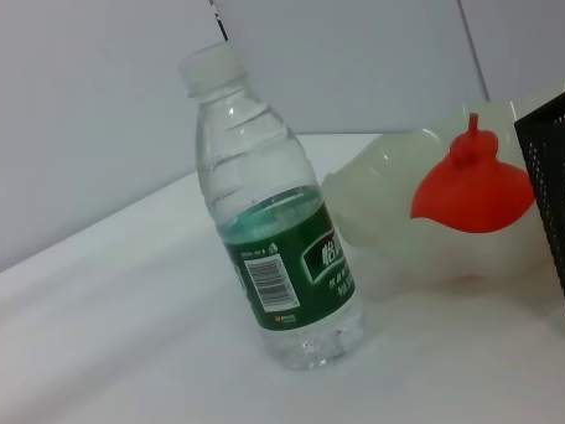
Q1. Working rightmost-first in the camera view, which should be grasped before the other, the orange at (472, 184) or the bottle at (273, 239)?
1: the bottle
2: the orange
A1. 2

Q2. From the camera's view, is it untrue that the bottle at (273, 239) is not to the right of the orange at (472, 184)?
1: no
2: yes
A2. 1

